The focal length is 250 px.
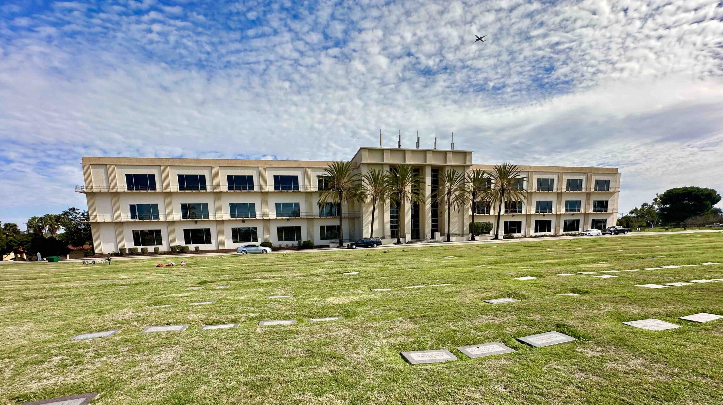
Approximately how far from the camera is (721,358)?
12.0ft

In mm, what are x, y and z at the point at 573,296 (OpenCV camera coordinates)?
(5989, 2641, 7148)

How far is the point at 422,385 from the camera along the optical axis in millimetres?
3373

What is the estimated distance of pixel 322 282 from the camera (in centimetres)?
1056

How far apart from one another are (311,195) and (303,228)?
206 inches

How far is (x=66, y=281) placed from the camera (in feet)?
41.2

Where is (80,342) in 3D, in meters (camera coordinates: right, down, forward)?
(-5.53, 2.74, 4.98)

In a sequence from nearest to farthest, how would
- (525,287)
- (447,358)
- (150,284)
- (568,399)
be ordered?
(568,399), (447,358), (525,287), (150,284)

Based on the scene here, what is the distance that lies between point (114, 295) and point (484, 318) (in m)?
12.0

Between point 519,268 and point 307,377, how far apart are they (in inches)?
483

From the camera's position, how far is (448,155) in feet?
138

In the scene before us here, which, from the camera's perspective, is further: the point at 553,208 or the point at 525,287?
the point at 553,208

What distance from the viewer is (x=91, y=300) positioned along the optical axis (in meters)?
8.34

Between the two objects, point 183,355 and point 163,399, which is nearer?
point 163,399

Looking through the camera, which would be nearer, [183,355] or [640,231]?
[183,355]

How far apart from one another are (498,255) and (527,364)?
56.7 ft

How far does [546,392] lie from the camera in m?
3.12

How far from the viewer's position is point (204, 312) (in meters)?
6.72

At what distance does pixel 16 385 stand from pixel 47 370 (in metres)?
0.38

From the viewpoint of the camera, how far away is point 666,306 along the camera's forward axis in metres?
5.86

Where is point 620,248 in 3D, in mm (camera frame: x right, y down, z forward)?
(20244, 3592, 19781)

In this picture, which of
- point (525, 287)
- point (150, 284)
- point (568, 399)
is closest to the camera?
point (568, 399)

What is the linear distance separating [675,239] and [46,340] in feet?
154
